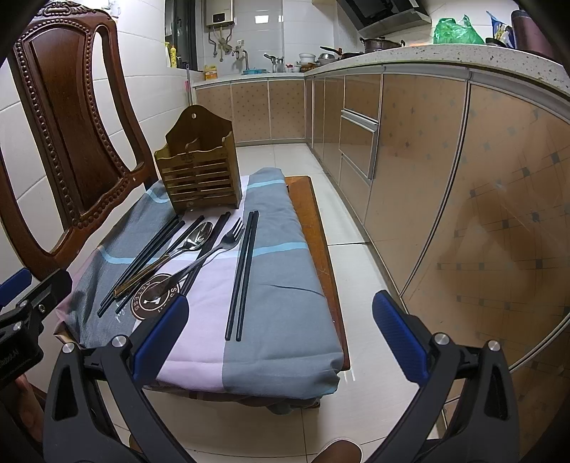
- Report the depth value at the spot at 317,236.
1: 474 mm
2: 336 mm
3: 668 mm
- 2
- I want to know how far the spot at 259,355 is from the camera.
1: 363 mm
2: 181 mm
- 2
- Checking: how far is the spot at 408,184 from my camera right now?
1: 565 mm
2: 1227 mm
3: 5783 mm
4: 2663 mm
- 1
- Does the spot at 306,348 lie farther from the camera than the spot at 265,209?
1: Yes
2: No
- 2
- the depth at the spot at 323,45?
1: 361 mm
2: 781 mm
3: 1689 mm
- 3
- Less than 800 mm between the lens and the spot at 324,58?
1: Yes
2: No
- 2
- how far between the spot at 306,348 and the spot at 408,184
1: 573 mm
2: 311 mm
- 1
